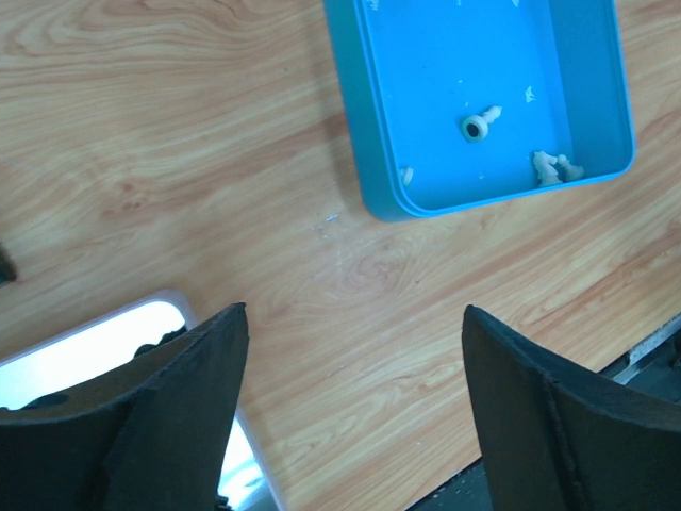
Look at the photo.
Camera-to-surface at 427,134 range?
Looking through the camera, the surface at 427,134 is about 32.6 centimetres away.

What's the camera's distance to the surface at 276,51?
The surface at 276,51 appears at a camera distance of 29.9 centimetres.

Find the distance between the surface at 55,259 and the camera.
Along the camera's viewing axis, the surface at 55,259 is 26.5 centimetres out.

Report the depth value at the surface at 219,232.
From where the picture was taken, the surface at 219,232 is about 29.0 centimetres away.

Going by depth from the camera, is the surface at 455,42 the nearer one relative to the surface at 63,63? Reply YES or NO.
NO

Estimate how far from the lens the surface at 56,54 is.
The z-distance from the camera to the surface at 56,54 is 26.5 centimetres.

